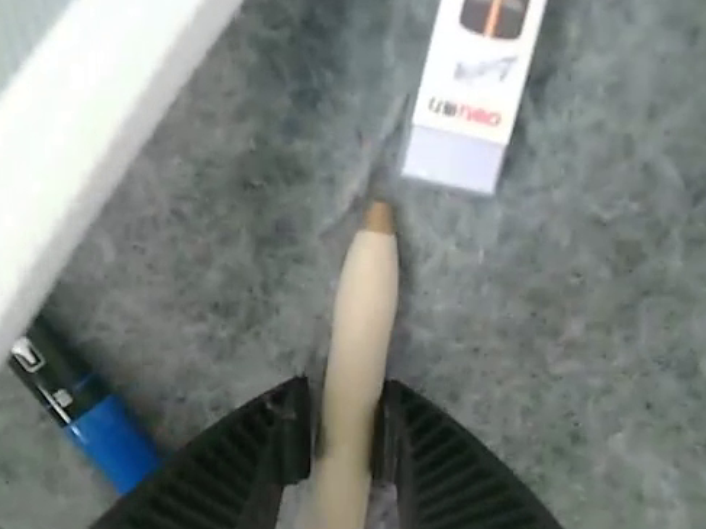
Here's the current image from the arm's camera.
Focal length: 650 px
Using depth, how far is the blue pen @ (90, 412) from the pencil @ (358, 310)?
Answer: 5 centimetres
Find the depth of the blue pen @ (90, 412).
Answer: 12 centimetres
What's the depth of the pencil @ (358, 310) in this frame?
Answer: 12 centimetres
